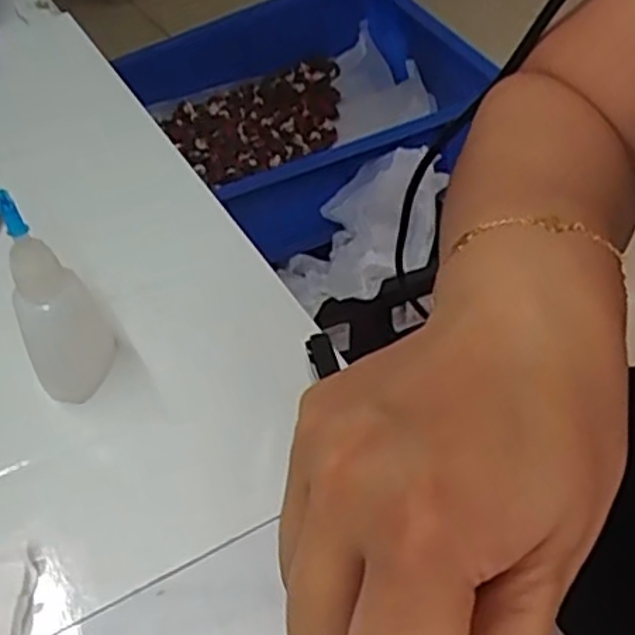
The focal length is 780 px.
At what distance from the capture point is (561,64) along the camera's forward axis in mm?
331

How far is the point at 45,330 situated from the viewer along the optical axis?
28.1 centimetres

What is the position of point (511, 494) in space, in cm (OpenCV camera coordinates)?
(4.0, 3.7, 16.2)

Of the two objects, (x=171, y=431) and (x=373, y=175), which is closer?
(x=171, y=431)

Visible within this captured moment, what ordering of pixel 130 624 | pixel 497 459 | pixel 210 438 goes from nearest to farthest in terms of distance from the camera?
pixel 497 459 < pixel 130 624 < pixel 210 438

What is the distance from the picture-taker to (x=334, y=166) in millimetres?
888

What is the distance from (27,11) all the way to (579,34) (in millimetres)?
385

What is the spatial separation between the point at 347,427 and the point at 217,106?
3.508 feet

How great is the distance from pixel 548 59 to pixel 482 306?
7.06 inches

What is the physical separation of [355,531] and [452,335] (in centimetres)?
6.0

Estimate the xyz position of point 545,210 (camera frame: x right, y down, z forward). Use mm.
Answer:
(80, -37, 279)

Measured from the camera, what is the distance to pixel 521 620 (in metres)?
0.164

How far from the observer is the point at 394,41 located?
1.239 m

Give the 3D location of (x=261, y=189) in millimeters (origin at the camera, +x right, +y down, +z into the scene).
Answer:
(-62, -141, 869)

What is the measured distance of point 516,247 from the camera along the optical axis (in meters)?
0.227

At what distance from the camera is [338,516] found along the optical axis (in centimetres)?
16.5

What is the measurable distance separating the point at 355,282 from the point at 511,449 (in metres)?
0.738

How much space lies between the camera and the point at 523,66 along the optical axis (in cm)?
35.3

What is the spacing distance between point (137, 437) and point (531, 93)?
212mm

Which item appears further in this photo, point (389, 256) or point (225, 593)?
point (389, 256)

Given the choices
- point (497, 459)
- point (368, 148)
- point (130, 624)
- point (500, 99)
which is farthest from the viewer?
point (368, 148)

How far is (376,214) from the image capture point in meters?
0.908
